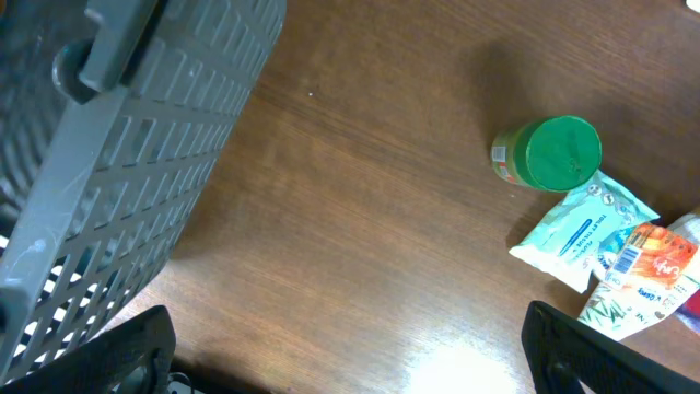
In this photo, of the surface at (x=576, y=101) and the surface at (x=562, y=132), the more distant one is the surface at (x=576, y=101).
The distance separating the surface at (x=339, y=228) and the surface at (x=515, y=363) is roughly 266 millimetres.
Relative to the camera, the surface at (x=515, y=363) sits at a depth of 420 millimetres.
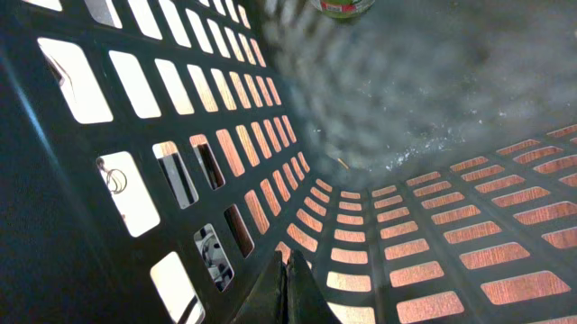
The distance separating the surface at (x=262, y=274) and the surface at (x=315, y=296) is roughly 18 millimetres.
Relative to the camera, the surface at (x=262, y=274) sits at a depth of 79 millimetres.
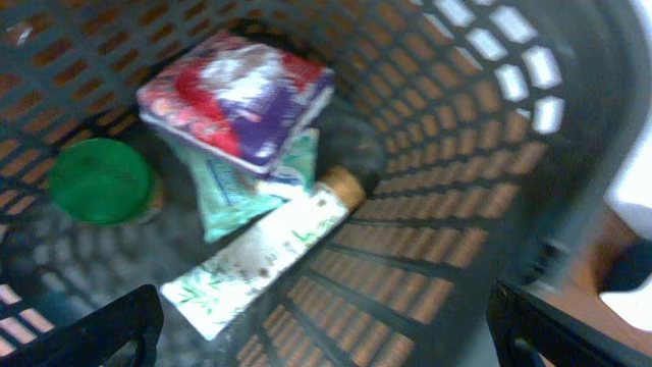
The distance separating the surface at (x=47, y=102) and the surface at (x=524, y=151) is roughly 327 millimetres.
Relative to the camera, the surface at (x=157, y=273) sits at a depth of 329 millimetres.
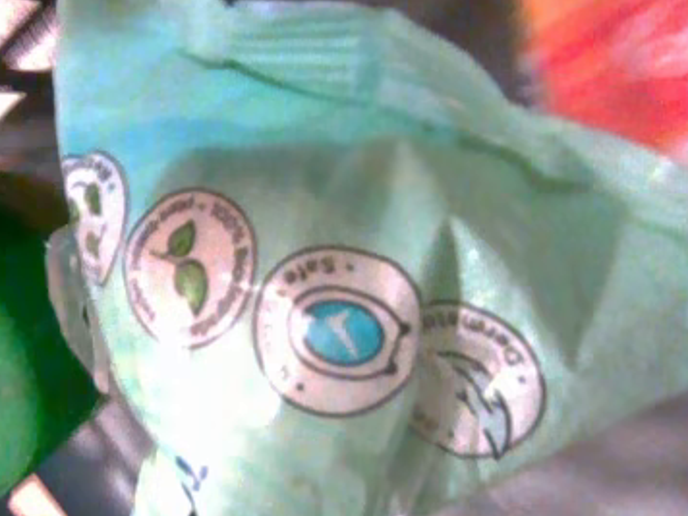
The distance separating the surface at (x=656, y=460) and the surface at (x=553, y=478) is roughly 27 millimetres.
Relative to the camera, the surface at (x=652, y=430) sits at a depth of 171 millimetres.
